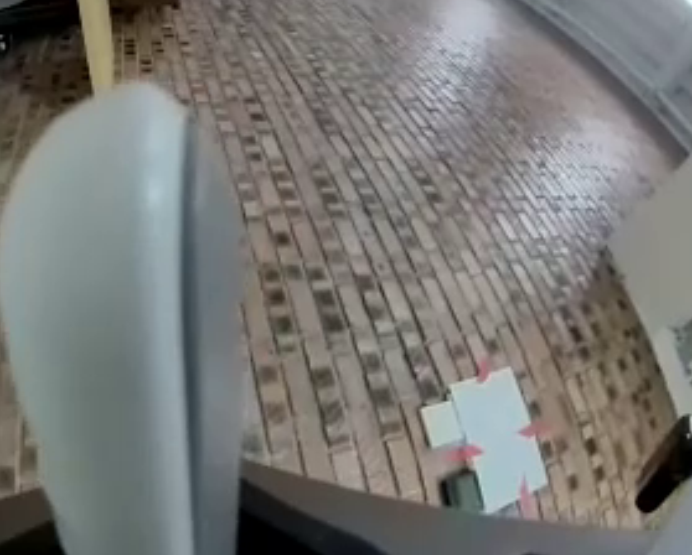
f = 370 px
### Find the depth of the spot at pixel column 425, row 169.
The spot at pixel column 425, row 169 is at a depth of 129.8 centimeters.

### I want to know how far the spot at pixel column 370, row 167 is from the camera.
The camera sees the spot at pixel column 370, row 167 at a depth of 120.9 centimeters.

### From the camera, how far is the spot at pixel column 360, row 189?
From the viewpoint of this photo, the spot at pixel column 360, row 189 is 113.1 centimeters away.

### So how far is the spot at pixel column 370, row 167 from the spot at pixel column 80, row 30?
From the spot at pixel column 370, row 167 to the spot at pixel column 80, row 30 it is 140.4 centimeters.

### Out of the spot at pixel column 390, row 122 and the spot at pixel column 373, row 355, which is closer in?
When the spot at pixel column 390, row 122 and the spot at pixel column 373, row 355 are compared by distance to the camera, the closer is the spot at pixel column 373, row 355.

